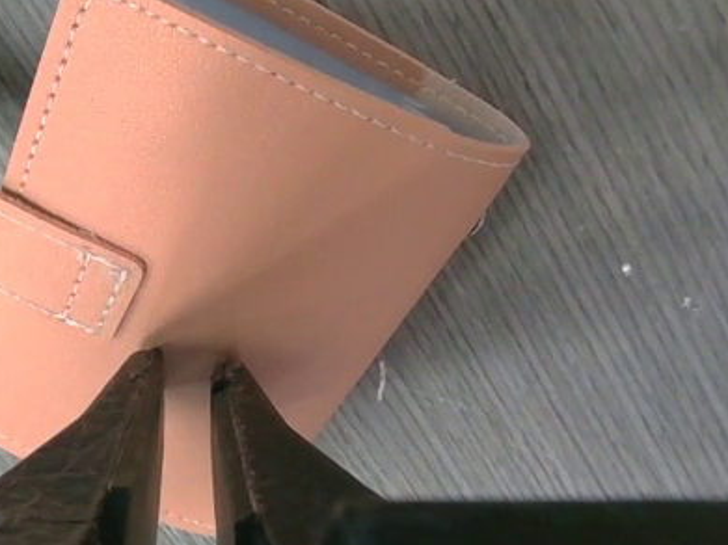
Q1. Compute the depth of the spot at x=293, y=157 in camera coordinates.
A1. 12.0 centimetres

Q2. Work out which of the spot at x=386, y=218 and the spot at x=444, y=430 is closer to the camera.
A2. the spot at x=386, y=218

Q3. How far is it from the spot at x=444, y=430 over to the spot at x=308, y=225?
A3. 6.6 centimetres

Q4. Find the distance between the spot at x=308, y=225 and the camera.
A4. 12.7 centimetres

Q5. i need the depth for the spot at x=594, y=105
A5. 13.9 centimetres

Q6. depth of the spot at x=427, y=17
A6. 13.5 centimetres

